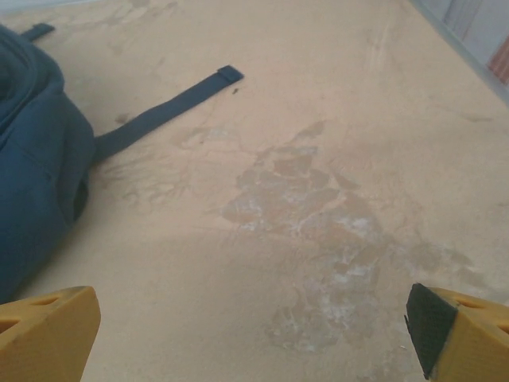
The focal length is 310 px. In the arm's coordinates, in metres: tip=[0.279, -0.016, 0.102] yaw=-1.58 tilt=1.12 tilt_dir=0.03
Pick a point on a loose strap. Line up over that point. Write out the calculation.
Loose strap: at (159, 107)
Spot straight below the gripper: (267, 355)
Offset right in the picture ~ -0.097 m
Offset up in the picture ~ 0.204 m
Picture right, in the arm's axes = (cos(yaw), sin(yaw)) = (cos(-1.58), sin(-1.58)) = (-0.009, -1.000)
Picture up, in the arm's axes = (-sin(yaw), cos(yaw)) = (1.000, -0.009)
Move = offset right * picture right + offset up * picture up = -0.097 * (-0.009, -1.000) + 0.204 * (1.000, -0.009) = (0.205, 0.095) m
New position = tip + move = (0.279, -0.016) + (0.205, 0.095) = (0.484, 0.079) m
Distance to move = sqrt(0.205**2 + 0.095**2) = 0.226 m
Lined up before moving (within 0.02 m)? 0.226 >= 0.02, so no
